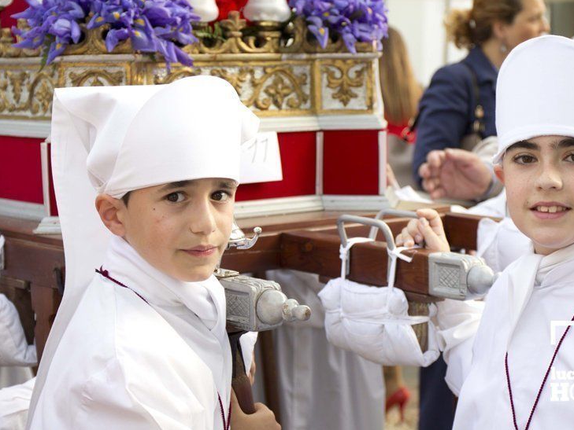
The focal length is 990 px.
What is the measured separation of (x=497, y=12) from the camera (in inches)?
151

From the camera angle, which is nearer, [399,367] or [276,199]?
[276,199]

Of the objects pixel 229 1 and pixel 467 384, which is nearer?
pixel 467 384

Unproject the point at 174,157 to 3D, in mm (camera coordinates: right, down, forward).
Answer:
(-184, -94, 1612)

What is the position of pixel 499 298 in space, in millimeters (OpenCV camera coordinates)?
(399, 157, 1848)

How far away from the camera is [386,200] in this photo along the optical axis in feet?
8.92

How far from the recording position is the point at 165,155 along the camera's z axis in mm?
1610

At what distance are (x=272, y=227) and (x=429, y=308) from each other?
0.51 metres

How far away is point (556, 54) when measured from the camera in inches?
65.6

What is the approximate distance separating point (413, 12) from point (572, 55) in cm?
635

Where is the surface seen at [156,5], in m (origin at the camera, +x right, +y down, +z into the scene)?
(-0.30, -0.48, 2.26)

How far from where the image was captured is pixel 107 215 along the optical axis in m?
1.72

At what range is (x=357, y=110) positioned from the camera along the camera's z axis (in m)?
2.70

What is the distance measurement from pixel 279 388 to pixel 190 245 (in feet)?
3.60

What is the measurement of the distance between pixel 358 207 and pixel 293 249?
38cm

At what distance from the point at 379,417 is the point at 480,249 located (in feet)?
1.85

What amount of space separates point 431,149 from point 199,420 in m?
2.34

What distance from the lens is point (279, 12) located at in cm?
257

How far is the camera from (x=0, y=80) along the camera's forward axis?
8.52ft

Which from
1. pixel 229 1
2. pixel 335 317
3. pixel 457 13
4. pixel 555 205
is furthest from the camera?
pixel 457 13

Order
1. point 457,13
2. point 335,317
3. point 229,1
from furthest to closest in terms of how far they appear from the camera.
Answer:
point 457,13, point 229,1, point 335,317

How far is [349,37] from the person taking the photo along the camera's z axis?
8.55 ft

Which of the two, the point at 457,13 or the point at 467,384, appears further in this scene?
the point at 457,13
